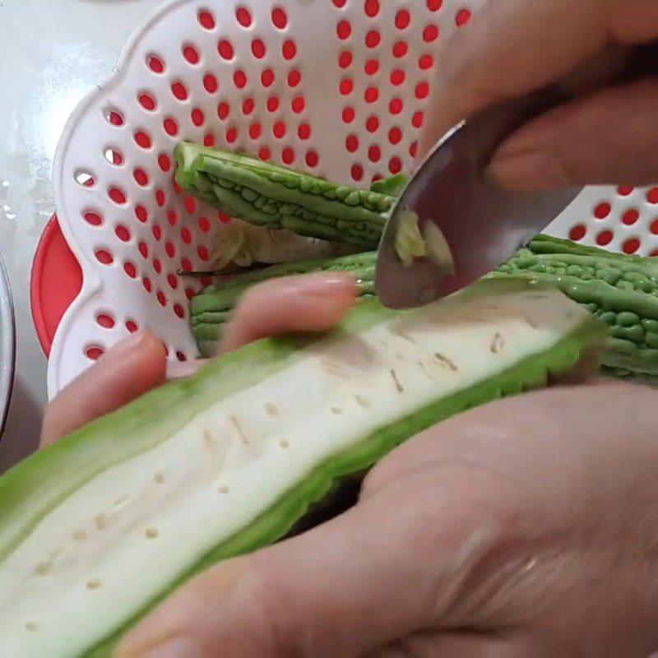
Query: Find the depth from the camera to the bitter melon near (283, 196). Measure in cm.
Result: 56.7 cm
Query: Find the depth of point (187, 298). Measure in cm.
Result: 60.9 cm
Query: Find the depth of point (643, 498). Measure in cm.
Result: 37.9 cm
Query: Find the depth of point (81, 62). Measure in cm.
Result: 70.6 cm
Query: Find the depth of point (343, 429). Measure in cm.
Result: 38.3 cm
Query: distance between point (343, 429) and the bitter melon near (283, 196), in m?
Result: 0.208 m
